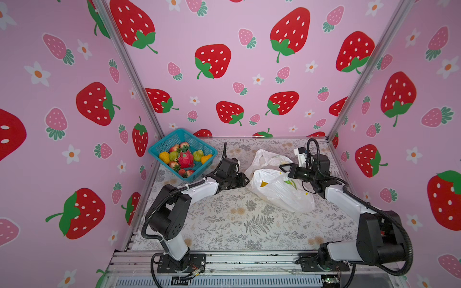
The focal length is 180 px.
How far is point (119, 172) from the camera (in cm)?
82.3
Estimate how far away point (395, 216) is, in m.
0.45
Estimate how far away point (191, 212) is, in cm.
90.3
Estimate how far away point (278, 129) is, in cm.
123.5
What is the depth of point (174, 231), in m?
0.49
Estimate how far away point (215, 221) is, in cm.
87.3
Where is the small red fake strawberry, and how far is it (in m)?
(175, 165), 1.024 m
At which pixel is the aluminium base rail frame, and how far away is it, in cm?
(286, 269), 74.5 cm
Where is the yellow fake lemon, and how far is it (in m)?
(164, 156), 1.067 m
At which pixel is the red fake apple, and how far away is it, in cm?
(173, 149), 111.0 cm
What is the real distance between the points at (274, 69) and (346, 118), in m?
0.57
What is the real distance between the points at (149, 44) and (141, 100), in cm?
30.6
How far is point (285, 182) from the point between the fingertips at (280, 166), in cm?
9.4
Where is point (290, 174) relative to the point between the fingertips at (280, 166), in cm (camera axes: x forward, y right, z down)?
-8.9, 2.4, 3.1
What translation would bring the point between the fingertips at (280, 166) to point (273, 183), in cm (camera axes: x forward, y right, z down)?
-9.0, -5.3, 6.7
